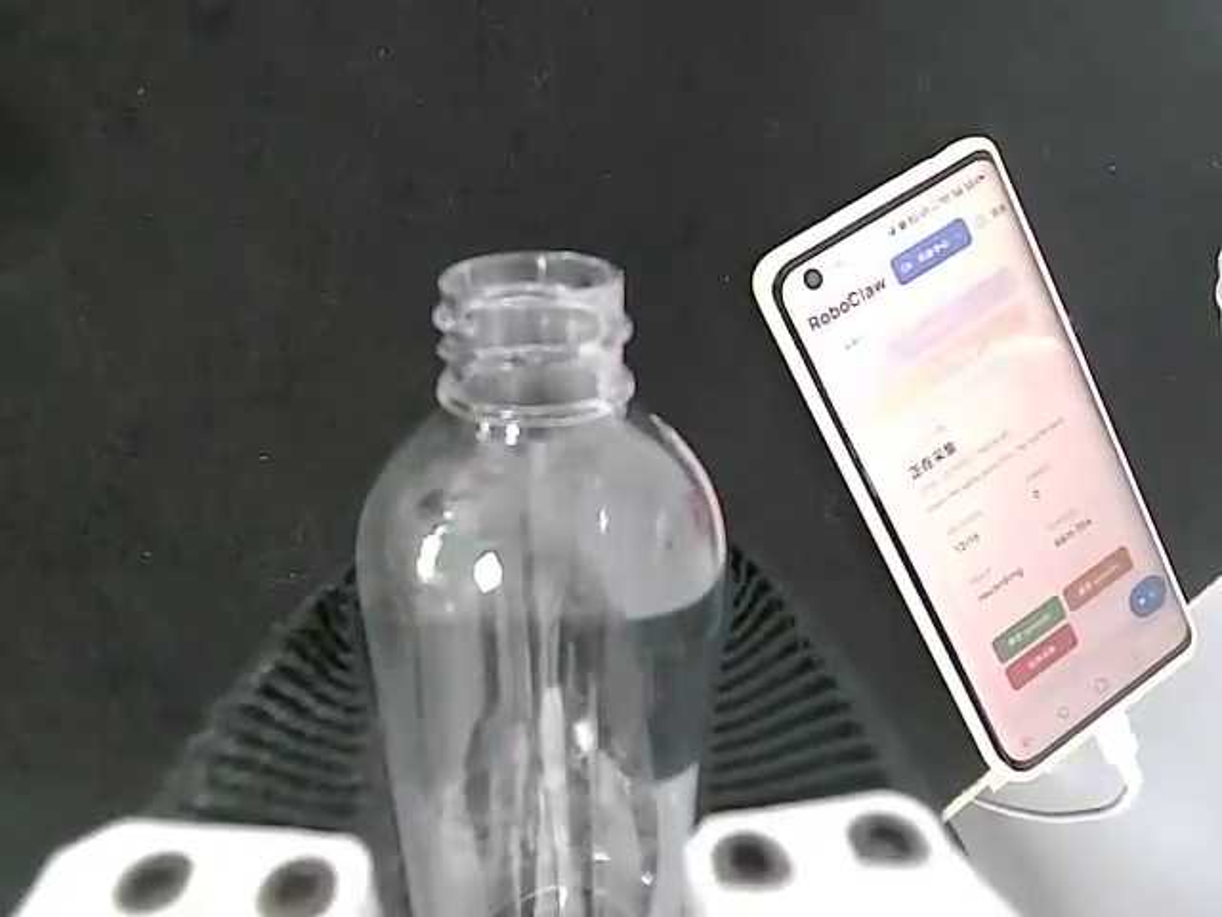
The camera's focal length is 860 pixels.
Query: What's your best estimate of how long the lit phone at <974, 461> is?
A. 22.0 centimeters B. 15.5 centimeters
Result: B.
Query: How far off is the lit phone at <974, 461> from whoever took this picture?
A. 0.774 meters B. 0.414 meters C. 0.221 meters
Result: C.
